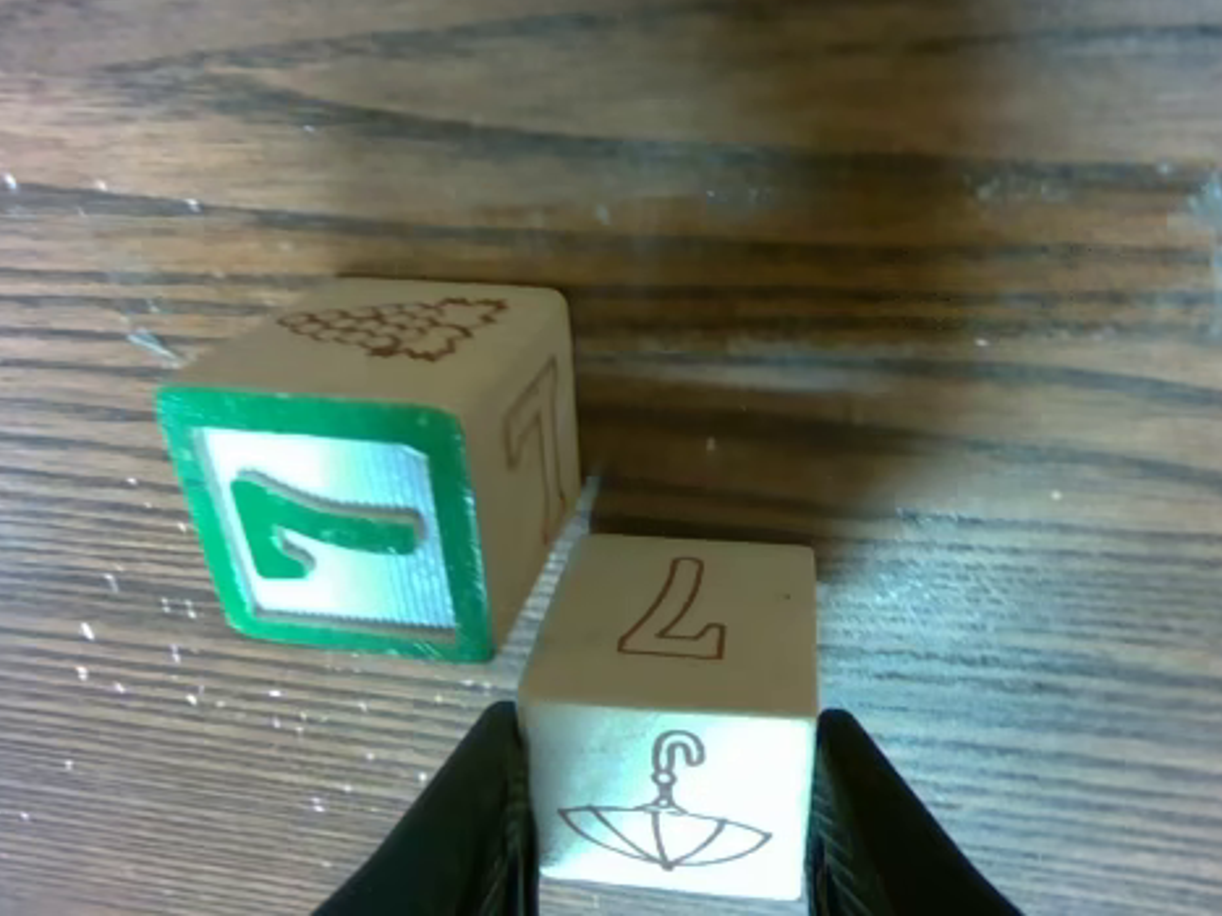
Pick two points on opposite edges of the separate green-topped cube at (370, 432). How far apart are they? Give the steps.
True size ~ 4.0 cm
Opposite edges: (370, 281), (370, 647)
Size in the image = 647 - 281 = 366 px
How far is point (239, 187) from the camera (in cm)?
9.8
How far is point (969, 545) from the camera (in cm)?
10.4
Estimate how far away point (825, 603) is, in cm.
11.2
